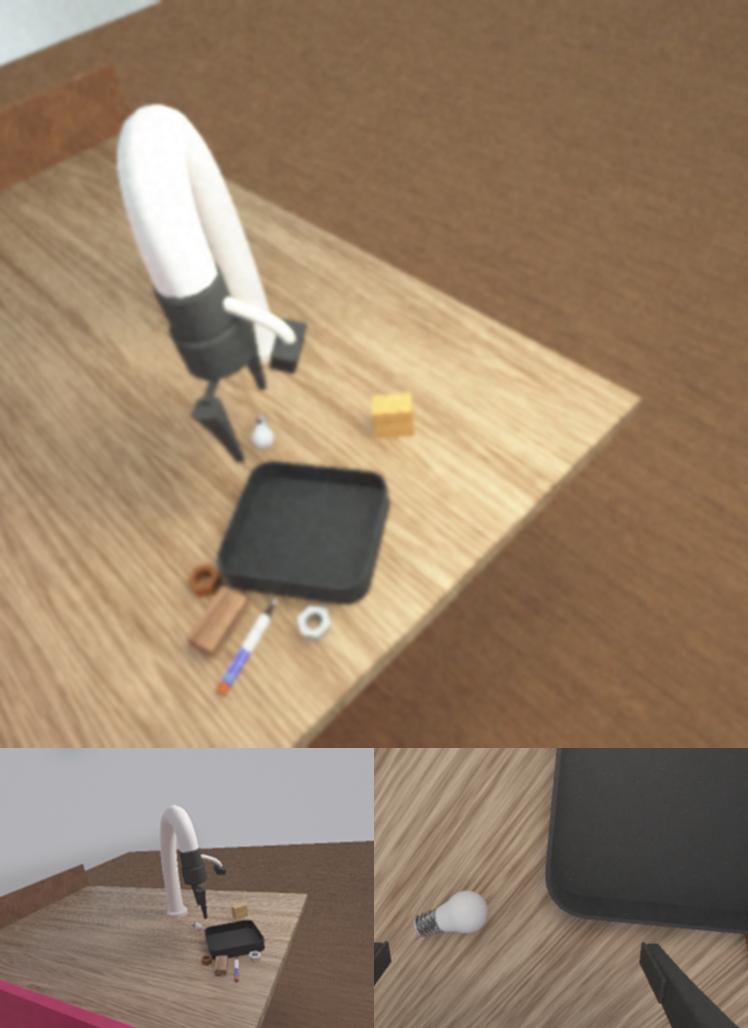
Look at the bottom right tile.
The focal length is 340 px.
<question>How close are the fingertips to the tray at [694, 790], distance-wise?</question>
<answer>15 cm.</answer>
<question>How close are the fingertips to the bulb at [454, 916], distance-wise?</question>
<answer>8 cm.</answer>
